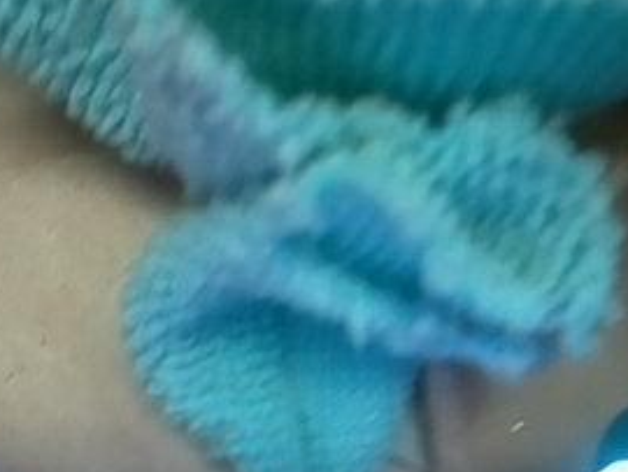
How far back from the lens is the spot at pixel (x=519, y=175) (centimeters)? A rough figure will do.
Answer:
The z-distance from the camera to the spot at pixel (x=519, y=175) is 6 cm.
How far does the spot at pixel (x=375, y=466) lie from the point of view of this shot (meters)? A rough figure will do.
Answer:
From where the picture was taken, the spot at pixel (x=375, y=466) is about 0.09 m away.
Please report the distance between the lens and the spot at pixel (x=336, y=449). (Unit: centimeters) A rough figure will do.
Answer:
The range from the camera to the spot at pixel (x=336, y=449) is 9 cm.
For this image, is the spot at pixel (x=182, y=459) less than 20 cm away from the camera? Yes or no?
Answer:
yes
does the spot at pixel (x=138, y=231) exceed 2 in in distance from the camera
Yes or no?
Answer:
yes
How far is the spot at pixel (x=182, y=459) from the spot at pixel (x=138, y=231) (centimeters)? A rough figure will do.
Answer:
The straight-line distance between the spot at pixel (x=182, y=459) and the spot at pixel (x=138, y=231) is 3 cm.
